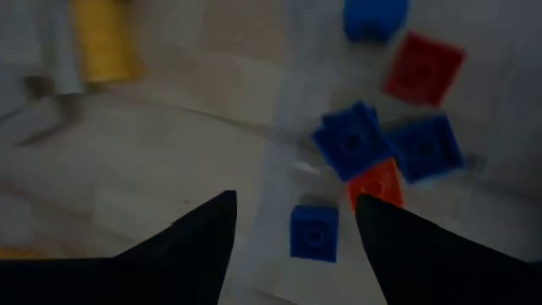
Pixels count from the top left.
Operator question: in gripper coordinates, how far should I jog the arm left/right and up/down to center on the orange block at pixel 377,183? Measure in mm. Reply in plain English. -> The sideways and vertical offset from the gripper's axis to the orange block at pixel 377,183 is 54 mm to the right and 21 mm down.
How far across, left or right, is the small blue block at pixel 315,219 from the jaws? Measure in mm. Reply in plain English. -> The off-center distance of the small blue block at pixel 315,219 from the gripper centerline is 18 mm to the right.
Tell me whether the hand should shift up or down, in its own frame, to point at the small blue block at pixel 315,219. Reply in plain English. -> In gripper coordinates, pointing straight at the small blue block at pixel 315,219 requires the gripper to move down.
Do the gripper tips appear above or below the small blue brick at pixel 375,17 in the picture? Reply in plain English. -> The gripper tips appear below the small blue brick at pixel 375,17 in the picture.
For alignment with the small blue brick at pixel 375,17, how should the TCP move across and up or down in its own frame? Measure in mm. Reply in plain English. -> The sideways and vertical offset from the gripper's axis to the small blue brick at pixel 375,17 is 43 mm to the right and 72 mm up.
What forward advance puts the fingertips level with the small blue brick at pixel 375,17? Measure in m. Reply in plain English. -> Ignoring sideways offset, the small blue brick at pixel 375,17 is ahead of the fingertips along the approach axis by 0.064 m.
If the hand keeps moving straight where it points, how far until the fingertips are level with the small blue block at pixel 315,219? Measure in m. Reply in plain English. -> Along where the gripper points, the separation between its tips and the small blue block at pixel 315,219 is 0.064 m.
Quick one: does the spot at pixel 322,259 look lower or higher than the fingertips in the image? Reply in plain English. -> The spot at pixel 322,259 is lower in the image.
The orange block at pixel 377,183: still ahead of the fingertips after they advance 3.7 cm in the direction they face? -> yes
